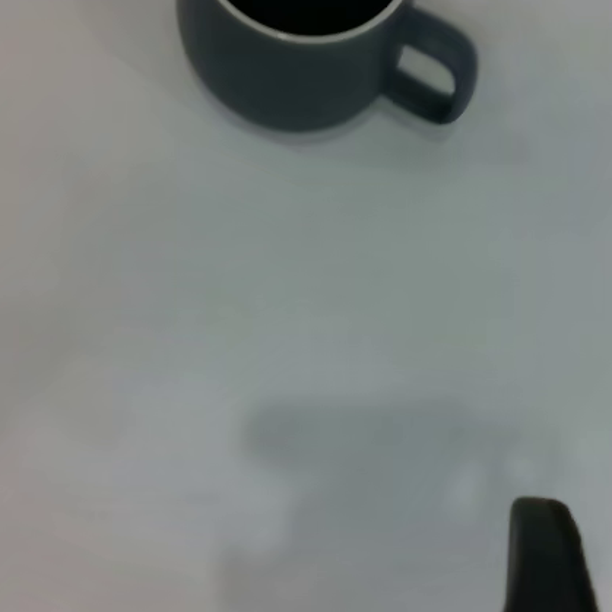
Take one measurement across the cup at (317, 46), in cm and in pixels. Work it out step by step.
Actual size ≈ 12.5 cm
Opposite edges: (184, 46), (472, 46)
Apparent size = 472 − 184 = 288 px
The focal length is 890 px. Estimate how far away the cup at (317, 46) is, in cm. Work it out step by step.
Distance from the camera = focal length × actual size / apparent size = 890 × 12.5 / 288 = 38.6 cm
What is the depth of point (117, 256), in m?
0.383
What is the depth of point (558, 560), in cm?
10.5
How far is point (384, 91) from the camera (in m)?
0.409
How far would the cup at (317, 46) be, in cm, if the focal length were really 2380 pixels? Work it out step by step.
Distance from the camera = focal length × actual size / apparent size = 2380 × 12.5 / 288 = 103.3 cm
